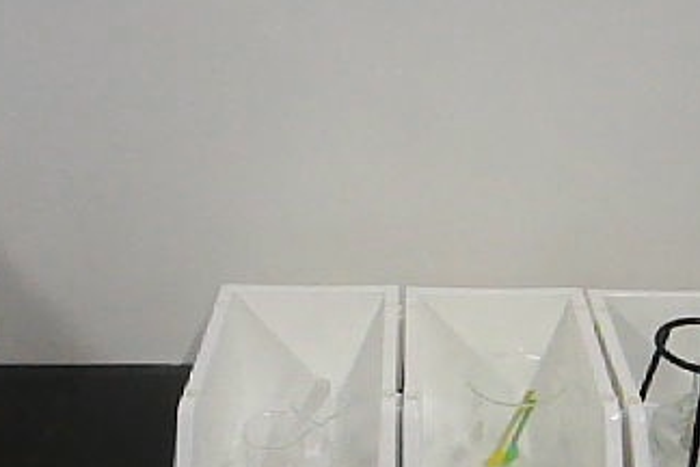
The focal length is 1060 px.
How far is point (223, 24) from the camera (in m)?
0.88
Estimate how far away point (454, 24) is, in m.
0.89
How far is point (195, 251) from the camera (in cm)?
96.6
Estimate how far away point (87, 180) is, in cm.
94.0
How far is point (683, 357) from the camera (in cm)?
91.7
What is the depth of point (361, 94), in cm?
91.4
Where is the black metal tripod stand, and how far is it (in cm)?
(662, 331), 90.9 cm
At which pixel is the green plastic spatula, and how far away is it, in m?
(513, 455), 0.847 m
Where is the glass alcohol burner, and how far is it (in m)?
(675, 388), 0.939 m
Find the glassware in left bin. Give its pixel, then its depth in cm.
(307, 448), 87.9 cm
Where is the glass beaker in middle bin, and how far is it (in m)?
(510, 394), 0.929 m
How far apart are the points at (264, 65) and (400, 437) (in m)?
0.35
